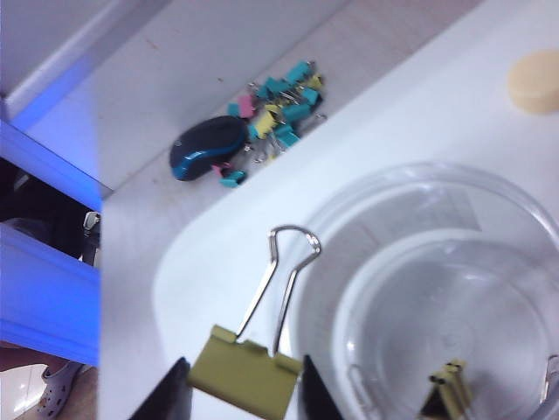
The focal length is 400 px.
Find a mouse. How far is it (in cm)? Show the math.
Position in the image: (210, 143)
Opposite edges: (171, 165), (245, 124)
Span in pixels = √((245 - 171)² + (165 - 124)²) = 85 px
Physical span ≈ 9.4 cm
Depth = focal length × physical span / span in pixels = 400 × 9.4 / 85 = 44.2 cm
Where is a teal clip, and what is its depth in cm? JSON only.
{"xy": [230, 179], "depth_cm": 40.4}
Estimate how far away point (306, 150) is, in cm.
28.8
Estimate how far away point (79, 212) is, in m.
1.44
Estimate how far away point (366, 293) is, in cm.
20.0
